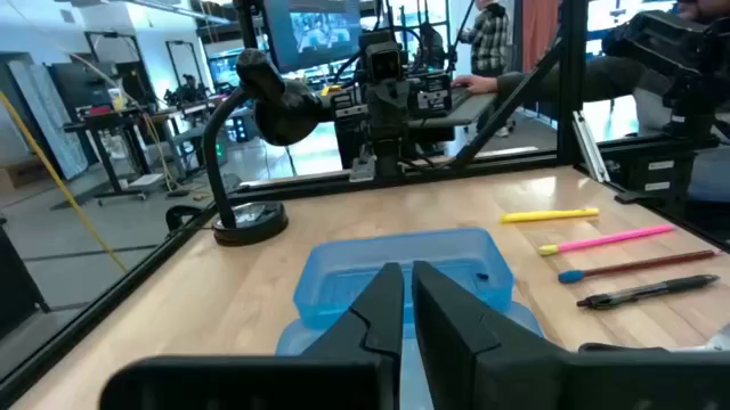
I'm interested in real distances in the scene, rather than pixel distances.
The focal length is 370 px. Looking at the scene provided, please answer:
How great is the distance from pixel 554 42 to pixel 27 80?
17.011 ft

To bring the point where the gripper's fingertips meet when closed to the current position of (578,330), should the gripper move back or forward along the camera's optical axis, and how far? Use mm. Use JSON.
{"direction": "forward", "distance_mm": 217}

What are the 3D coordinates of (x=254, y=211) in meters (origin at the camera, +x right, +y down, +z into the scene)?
(-0.205, 0.002, 0.669)

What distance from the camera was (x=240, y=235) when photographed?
0.605 m

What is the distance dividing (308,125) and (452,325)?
0.626 metres

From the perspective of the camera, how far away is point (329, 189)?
30.62 inches

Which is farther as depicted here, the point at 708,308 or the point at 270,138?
the point at 270,138

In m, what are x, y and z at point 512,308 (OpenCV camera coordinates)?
(0.137, 0.093, 0.348)

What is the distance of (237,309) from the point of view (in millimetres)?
443

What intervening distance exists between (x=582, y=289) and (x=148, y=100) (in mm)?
4456

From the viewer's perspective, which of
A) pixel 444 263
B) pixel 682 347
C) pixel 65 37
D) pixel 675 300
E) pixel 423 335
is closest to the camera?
pixel 423 335

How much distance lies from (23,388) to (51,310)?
2400 mm

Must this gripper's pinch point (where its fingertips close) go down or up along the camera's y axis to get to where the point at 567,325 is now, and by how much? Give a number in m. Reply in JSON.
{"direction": "down", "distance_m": 0.086}

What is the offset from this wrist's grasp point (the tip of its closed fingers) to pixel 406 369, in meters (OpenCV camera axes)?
(0.023, 0.118, 0.207)

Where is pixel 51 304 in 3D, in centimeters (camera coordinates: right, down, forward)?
(-191.1, 57.3, 221.0)

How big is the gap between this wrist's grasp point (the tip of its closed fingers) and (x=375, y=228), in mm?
482

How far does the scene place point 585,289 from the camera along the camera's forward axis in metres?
0.375

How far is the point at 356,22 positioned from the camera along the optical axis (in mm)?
1516

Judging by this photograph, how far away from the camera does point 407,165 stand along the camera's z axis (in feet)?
2.578

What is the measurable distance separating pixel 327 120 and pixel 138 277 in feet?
1.305

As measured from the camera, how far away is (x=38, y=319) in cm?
210.0

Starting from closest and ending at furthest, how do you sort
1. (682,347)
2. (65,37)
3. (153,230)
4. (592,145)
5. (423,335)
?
(423,335), (682,347), (592,145), (153,230), (65,37)

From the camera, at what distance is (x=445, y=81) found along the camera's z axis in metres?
0.562

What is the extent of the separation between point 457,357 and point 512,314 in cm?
30.7

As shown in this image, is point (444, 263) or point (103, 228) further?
point (103, 228)

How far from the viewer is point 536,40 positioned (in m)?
3.276

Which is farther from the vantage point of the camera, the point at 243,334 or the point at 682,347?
the point at 243,334
